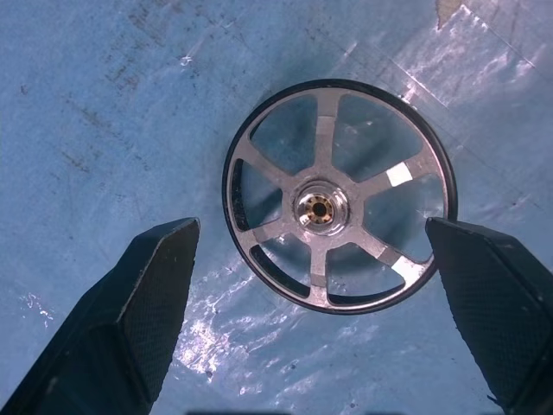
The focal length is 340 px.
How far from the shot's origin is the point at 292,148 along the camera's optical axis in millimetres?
138

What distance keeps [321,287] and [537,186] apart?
0.091 m

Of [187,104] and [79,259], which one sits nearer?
[187,104]

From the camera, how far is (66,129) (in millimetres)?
152

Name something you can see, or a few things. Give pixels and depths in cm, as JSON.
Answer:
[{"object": "spoked rotor", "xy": [337, 217], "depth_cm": 11.3}]

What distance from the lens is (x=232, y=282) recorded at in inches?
6.31

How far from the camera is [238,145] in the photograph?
4.95 inches

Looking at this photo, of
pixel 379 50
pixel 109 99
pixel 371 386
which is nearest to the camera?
pixel 379 50

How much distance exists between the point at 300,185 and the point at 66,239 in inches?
4.97

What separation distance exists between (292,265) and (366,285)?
3.4cm

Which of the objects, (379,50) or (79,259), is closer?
(379,50)

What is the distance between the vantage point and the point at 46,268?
175mm

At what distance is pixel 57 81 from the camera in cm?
14.6

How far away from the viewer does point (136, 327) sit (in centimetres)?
6.5

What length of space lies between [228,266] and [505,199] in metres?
0.119

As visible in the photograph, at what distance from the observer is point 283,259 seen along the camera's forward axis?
153mm

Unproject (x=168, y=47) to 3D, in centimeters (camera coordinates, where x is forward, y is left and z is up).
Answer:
(13.5, 4.3, 6.5)

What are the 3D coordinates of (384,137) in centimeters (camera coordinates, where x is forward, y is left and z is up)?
(13.2, -4.2, 2.8)
